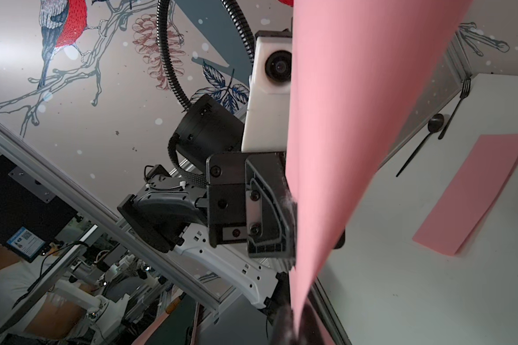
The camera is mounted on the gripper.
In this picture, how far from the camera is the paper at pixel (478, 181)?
The paper at pixel (478, 181) sits about 62.1 centimeters away.
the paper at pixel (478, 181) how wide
My estimate is 9.4 centimeters.
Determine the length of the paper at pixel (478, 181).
I make the paper at pixel (478, 181) about 30.3 centimeters.
